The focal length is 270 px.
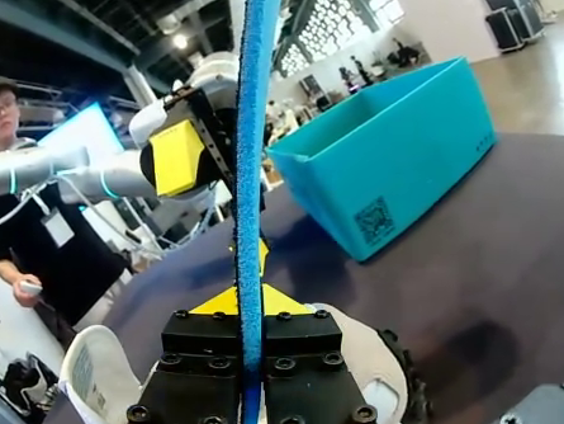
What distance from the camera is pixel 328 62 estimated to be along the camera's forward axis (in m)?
6.83

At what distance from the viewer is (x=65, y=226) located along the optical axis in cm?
72.6

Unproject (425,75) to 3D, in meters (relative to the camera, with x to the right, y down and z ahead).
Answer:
(0.252, -0.222, 0.364)

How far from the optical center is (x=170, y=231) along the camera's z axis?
2724 mm

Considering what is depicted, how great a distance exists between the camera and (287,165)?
1.317 ft

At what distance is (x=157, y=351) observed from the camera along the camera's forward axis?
1.160 ft

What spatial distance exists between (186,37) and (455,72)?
7623 mm

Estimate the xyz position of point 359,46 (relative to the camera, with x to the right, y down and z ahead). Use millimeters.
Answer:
(2369, -4670, 6412)

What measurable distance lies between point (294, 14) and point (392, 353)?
9272mm

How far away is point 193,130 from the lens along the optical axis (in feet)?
0.77

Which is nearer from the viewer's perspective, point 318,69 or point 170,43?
point 170,43

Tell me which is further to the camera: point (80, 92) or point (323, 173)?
point (80, 92)

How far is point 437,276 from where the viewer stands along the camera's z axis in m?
0.22

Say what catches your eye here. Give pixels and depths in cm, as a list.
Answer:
- insole (255,104): 5.9 cm
- shoe (90,377): 9.7 cm

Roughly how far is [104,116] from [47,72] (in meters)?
4.88

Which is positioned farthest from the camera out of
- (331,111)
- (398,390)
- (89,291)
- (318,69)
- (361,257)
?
(318,69)

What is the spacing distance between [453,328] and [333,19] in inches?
341.31

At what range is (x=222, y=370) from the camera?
0.07 meters
